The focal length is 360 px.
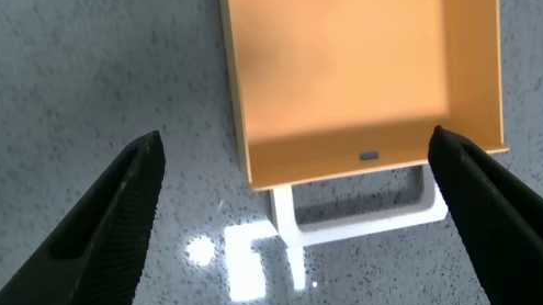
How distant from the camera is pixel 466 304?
0.34 meters

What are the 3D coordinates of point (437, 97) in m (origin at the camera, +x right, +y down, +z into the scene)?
(0.147, -0.049, 0.315)

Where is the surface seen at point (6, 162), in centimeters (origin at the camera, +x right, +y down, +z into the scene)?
(-19.3, 0.8, 25.3)

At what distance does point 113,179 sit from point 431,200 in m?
0.26

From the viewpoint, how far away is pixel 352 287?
1.030 ft

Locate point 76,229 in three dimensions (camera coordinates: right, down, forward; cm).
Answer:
(-4.4, 1.7, 7.9)

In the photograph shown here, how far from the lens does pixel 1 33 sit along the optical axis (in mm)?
248

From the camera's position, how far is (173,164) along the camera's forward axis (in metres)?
0.28

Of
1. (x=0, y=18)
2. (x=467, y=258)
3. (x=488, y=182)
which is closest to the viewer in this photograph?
(x=488, y=182)

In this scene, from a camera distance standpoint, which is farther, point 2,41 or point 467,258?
point 467,258

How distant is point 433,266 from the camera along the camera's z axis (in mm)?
328

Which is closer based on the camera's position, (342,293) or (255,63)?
(255,63)

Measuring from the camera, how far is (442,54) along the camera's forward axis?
1.010 feet

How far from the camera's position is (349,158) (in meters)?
0.28

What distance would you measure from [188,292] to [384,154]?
193 mm

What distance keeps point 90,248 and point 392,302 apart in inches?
12.34

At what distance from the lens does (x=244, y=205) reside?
290 millimetres

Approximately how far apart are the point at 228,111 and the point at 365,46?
0.417ft

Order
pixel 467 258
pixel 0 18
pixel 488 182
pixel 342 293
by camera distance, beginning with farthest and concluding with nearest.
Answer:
pixel 467 258 → pixel 342 293 → pixel 0 18 → pixel 488 182

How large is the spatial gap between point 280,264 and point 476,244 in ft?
0.72

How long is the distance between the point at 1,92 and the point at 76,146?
62 mm

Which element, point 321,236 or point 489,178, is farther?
point 321,236

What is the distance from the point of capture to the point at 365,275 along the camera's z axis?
316 millimetres
